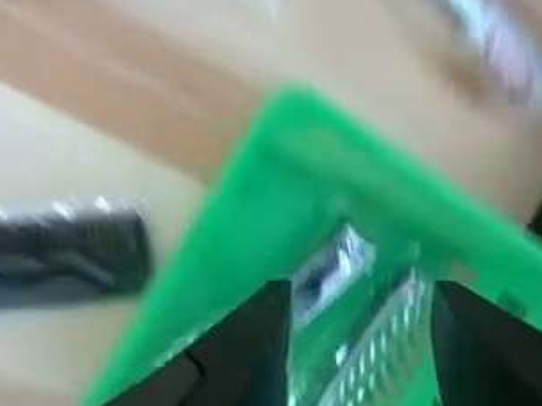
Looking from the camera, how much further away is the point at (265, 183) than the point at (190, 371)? 12.1 centimeters.
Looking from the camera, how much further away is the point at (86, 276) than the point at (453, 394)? 10.2 centimeters.
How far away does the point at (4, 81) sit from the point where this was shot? 17.5 centimeters.
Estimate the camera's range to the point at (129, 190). 19.0 centimeters.
